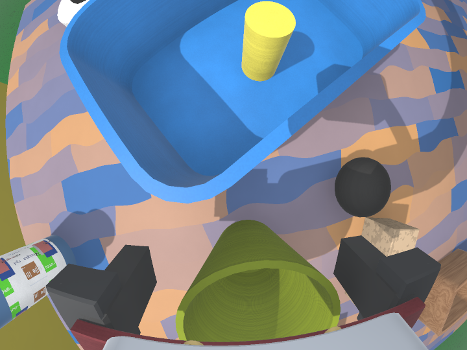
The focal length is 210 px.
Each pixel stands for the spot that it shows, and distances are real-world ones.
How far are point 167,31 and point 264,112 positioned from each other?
0.322 feet

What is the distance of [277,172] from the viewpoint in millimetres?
153

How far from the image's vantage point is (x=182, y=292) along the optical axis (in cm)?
15.8

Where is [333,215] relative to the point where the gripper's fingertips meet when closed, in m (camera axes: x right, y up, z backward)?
(0.073, 0.008, -0.065)

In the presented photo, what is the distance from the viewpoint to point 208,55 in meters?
0.147

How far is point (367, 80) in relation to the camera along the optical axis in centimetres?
14.9

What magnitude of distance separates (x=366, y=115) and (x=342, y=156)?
44mm

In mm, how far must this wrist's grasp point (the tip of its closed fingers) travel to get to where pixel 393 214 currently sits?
155

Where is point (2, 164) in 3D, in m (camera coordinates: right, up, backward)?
(-0.536, 0.025, -0.283)

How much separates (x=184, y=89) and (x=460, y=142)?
314 mm

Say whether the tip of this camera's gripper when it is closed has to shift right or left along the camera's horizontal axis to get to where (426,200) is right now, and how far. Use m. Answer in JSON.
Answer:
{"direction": "right", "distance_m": 0.192}

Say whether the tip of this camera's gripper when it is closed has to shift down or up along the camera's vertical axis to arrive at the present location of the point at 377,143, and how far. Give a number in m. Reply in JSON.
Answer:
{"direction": "up", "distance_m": 0.067}

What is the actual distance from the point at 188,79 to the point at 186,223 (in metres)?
0.109

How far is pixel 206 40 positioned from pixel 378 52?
12.8cm

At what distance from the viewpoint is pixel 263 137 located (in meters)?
0.149

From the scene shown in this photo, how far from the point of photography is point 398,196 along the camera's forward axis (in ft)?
0.505

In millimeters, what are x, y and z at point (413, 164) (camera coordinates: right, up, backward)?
(174, 10, -152)

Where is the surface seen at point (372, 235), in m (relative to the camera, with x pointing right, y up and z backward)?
(0.110, -0.048, -0.139)

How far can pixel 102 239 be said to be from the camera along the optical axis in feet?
0.514

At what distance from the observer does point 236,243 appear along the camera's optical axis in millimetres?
91

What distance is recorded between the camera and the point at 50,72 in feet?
0.491

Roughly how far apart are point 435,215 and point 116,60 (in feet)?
1.078
